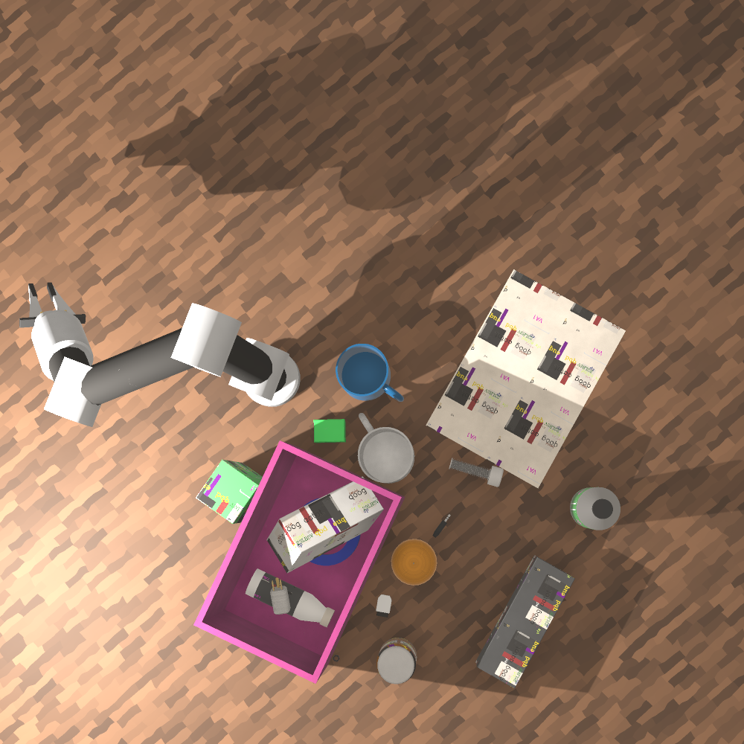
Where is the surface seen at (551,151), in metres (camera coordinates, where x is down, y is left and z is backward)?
(-0.368, -0.300, -2.254)

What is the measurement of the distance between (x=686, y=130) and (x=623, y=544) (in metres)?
0.693

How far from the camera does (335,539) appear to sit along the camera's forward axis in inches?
82.46

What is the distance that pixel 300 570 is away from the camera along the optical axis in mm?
2209

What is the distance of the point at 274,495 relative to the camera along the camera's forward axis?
2172 millimetres

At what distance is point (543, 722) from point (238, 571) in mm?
548

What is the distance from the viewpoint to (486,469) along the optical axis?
219.3 centimetres

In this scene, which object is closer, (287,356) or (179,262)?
(287,356)

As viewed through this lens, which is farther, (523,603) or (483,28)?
(483,28)

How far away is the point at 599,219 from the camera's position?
224.0 centimetres

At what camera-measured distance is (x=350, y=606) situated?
198.4cm

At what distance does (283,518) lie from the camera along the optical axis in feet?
6.711

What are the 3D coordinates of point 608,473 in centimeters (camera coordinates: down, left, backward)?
(16.6, -38.5, -220.2)

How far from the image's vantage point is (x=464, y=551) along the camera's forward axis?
7.223ft

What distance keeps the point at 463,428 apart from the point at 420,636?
34.5cm

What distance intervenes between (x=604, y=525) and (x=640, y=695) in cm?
31.0
